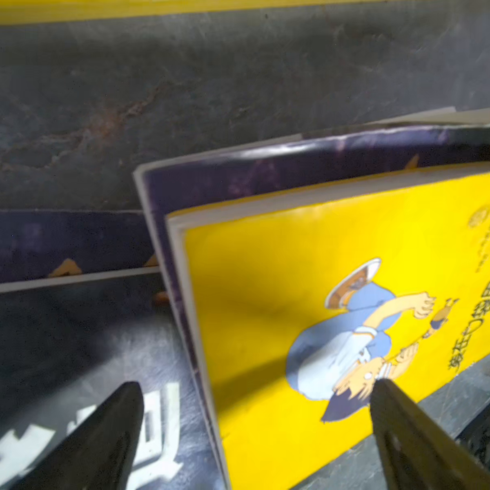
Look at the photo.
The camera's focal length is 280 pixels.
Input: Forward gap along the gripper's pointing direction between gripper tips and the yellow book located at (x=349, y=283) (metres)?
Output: Roughly 0.015 metres
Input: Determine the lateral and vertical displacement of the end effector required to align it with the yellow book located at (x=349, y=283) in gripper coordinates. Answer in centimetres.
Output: 3.4 centimetres to the right, then 3.5 centimetres up
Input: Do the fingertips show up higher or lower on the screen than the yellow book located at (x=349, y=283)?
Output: Lower
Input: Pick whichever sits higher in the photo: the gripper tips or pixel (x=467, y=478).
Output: The gripper tips
